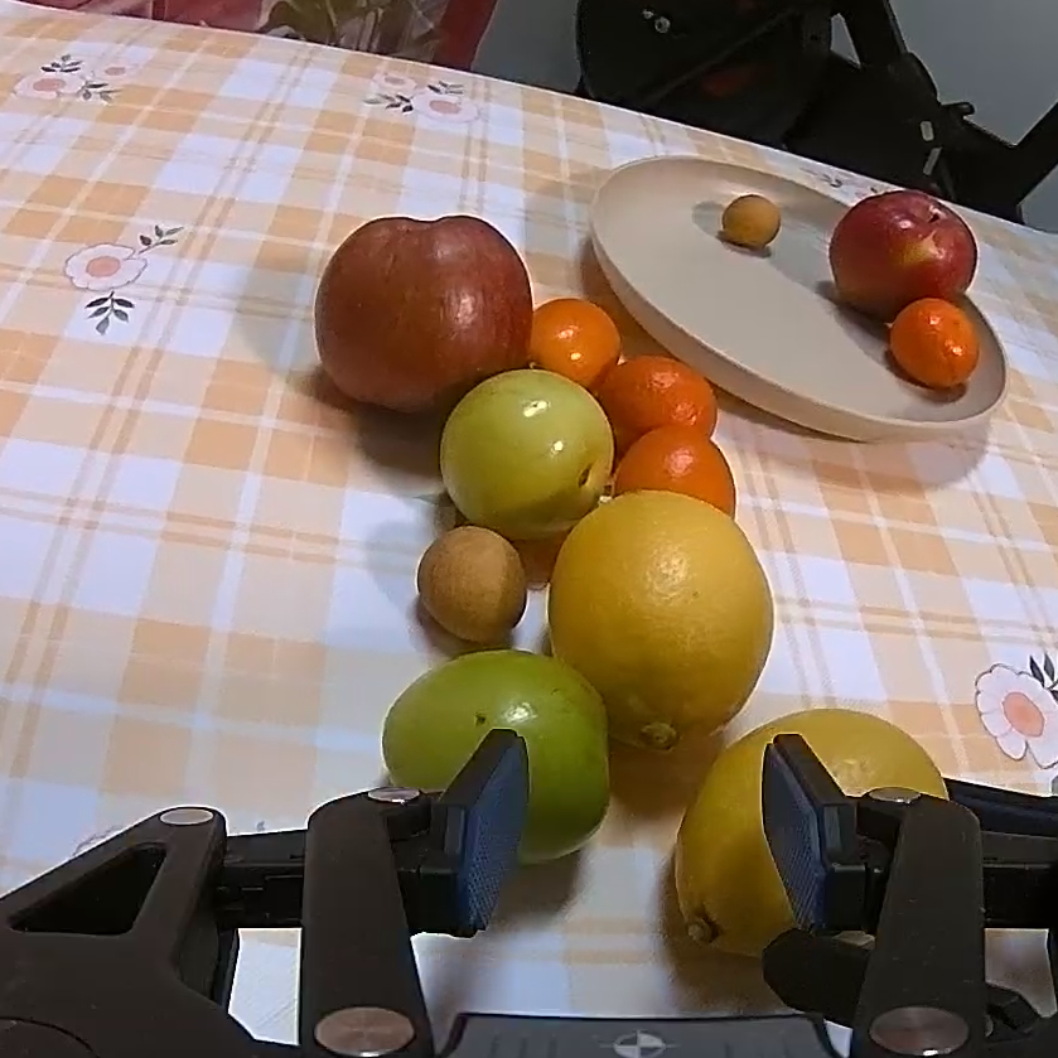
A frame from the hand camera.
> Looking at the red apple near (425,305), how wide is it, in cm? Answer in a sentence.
The real width of the red apple near (425,305) is roughly 6 centimeters.
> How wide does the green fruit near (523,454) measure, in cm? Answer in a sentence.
The breadth of the green fruit near (523,454) is about 5 centimeters.
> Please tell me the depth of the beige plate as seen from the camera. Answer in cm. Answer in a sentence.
The camera sees the beige plate at a depth of 39 centimeters.
